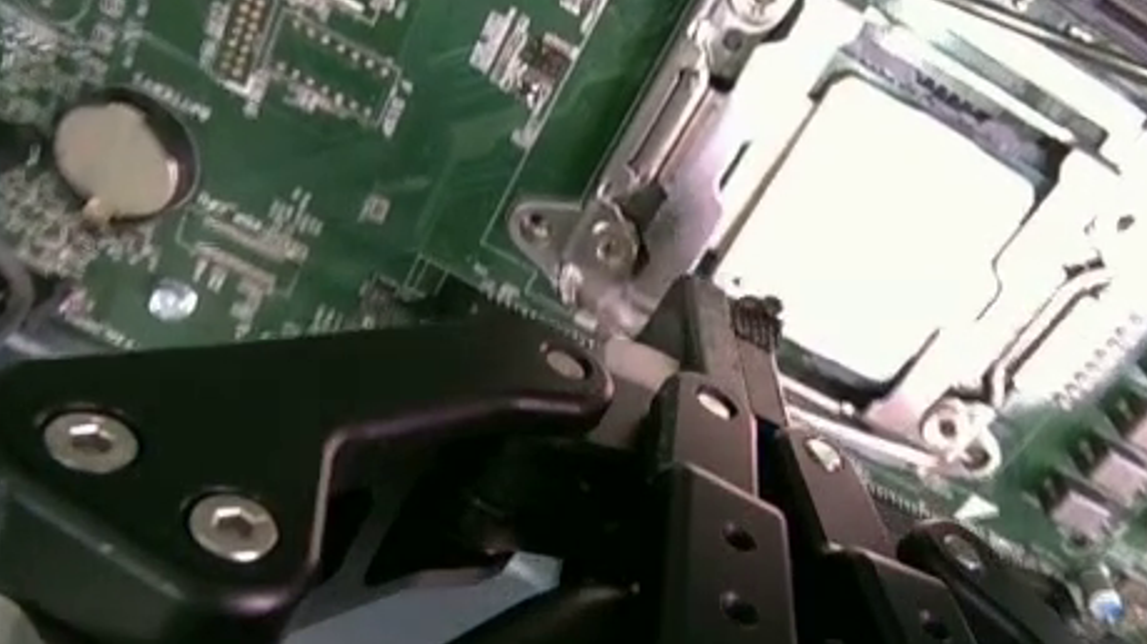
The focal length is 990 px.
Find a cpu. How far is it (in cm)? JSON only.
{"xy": [875, 223], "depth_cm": 15.9}
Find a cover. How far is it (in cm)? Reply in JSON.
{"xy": [1043, 340], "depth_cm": 17.2}
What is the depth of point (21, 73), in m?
0.161
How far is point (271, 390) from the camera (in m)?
0.085
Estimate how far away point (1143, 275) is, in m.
0.168
